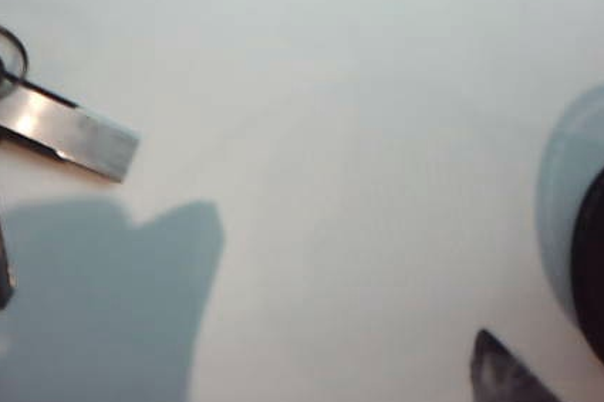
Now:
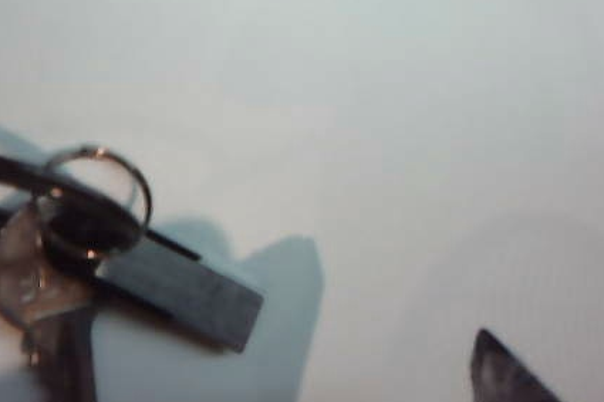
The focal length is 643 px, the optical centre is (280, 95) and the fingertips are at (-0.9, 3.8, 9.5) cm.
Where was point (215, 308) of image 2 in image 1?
[93, 146]
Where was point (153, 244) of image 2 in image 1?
[34, 94]
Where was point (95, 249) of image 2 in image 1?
out of view
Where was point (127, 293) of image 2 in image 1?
[13, 132]
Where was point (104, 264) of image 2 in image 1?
out of view
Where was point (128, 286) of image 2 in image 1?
[14, 127]
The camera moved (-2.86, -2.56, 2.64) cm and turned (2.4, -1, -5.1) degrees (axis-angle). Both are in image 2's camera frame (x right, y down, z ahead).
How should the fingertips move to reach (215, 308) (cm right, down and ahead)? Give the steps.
In image 1: (93, 146)
Lens distortion: small
With the camera's turn undone = (93, 146) rotated by (-2.4, 1, 5.1) degrees = (99, 157)
Parallax in y = 157 − 308 = -151 px
Pixels from centre = 157 − 95 = 62 px
Depth = (focal length × move down − pixels from centre × move ahead) ÷ parallax = (643 × (-2.56) − 62 × 2.64) ÷ (-151) = (-1646.08 − 163.68) ÷ (-151) = -1809.76 ÷ (-151) = 12.0 cm
Right of the camera = (x − centre x) × depth ÷ focal length = (215 − 280) × 12.0 ÷ 643 = -1.2 cm
Down from the camera = (y − centre y) × depth ÷ focal length = (308 − 95) × 12.0 ÷ 643 = 4.0 cm
Offset = (right, down, depth) − fingertips = (-1.2, 4.0, 12.0) − (-0.9, 3.8, 9.5) = (-0.3, 0.2, 2.5) cm
Would the fingertips close on that exact spot? no
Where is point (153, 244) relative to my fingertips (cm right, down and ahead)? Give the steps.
In image 1: (34, 94)
Lens distortion: small
With the camera's turn undone = (34, 94) rotated by (-2.4, 1, 5.1) degrees = (47, 100)
Parallax in y = 100 − 244 = -144 px
Pixels from centre = 100 − 95 = 5 px
Depth = (focal length × move down − pixels from centre × move ahead) ÷ parallax = (643 × (-2.56) − 5 × 2.64) ÷ (-144) = (-1646.08 − 13.2) ÷ (-144) = -1659.28 ÷ (-144) = 11.5 cm
Right of the camera = (x − centre x) × depth ÷ focal length = (153 − 280) × 11.5 ÷ 643 = -2.3 cm
Down from the camera = (y − centre y) × depth ÷ focal length = (244 − 95) × 11.5 ÷ 643 = 2.7 cm
Offset = (right, down, depth) − fingertips = (-2.3, 2.7, 11.5) − (-0.9, 3.8, 9.5) = (-1.4, -1.1, 2.0) cm
Would the fingertips close on that exact spot? no
